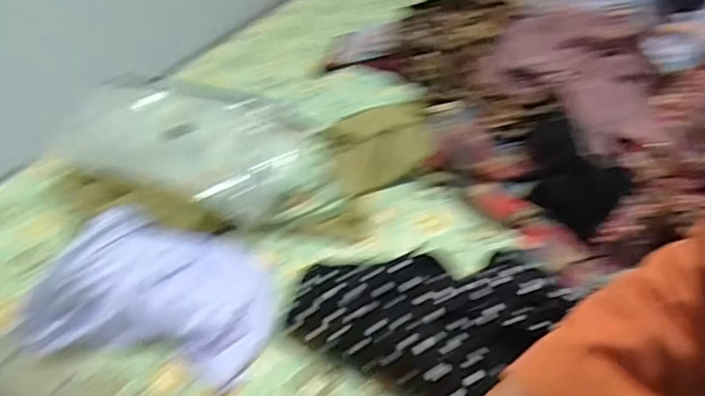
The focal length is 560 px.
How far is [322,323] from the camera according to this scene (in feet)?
2.008

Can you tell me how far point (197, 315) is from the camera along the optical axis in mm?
628

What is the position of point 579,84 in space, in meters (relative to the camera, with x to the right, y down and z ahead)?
(0.345, -0.173, 0.856)

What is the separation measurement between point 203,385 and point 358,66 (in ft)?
2.319

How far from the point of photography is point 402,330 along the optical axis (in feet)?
1.859

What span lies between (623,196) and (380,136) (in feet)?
1.184

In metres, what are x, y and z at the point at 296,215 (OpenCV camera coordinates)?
(-0.079, 0.024, 0.777)

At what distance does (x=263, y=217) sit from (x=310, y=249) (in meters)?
0.083

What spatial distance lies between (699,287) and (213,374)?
1.491 feet

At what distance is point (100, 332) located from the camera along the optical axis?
611mm

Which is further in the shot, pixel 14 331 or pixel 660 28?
pixel 660 28

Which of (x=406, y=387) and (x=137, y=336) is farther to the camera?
(x=137, y=336)

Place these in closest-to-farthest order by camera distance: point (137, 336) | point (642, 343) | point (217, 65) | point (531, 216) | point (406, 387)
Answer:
point (642, 343) < point (406, 387) < point (137, 336) < point (531, 216) < point (217, 65)

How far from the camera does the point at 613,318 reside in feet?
1.254

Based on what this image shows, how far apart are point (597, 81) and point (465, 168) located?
0.789ft

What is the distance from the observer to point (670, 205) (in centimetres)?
73.5

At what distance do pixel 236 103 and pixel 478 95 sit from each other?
0.396 m

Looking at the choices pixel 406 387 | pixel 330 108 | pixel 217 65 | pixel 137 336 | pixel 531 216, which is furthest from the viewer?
pixel 217 65

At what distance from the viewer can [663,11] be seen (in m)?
0.870

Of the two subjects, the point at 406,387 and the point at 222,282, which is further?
the point at 222,282

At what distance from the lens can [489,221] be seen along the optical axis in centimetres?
82.8

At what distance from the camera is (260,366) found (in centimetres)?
60.6

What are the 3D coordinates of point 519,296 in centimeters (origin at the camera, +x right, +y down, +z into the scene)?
(17.6, 10.4, 60.0)
